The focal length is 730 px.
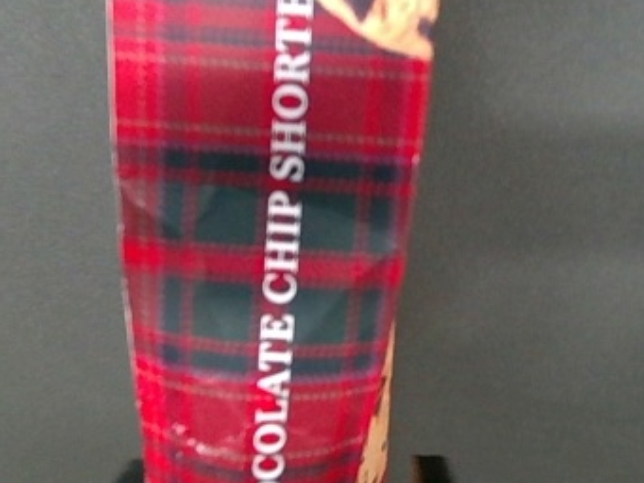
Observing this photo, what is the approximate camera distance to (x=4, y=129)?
7.10 inches

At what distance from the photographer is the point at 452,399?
200 mm

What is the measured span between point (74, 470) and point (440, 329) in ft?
0.363

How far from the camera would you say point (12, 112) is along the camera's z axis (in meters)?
0.179

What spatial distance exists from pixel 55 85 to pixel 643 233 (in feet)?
0.493

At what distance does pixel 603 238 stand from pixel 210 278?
0.417ft

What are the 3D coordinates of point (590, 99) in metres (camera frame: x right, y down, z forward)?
(0.065, -0.035, 0.176)

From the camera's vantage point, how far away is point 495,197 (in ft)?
0.602

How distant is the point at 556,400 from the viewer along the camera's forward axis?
0.653 ft

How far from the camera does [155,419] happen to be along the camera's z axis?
10.0 cm

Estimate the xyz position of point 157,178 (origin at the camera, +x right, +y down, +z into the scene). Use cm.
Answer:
(-2.0, -0.8, 8.9)

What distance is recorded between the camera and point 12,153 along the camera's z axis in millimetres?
182

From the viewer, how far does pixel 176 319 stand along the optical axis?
9.4 cm

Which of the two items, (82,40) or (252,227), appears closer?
(252,227)

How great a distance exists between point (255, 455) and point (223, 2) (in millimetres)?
58

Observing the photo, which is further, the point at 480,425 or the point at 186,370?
the point at 480,425

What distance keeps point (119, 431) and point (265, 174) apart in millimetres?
139

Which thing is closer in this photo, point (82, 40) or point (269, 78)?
point (269, 78)

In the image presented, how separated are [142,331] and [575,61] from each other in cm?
12.6

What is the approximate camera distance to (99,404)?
0.201 metres

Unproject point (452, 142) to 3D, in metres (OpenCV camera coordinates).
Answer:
(0.032, -0.024, 0.180)
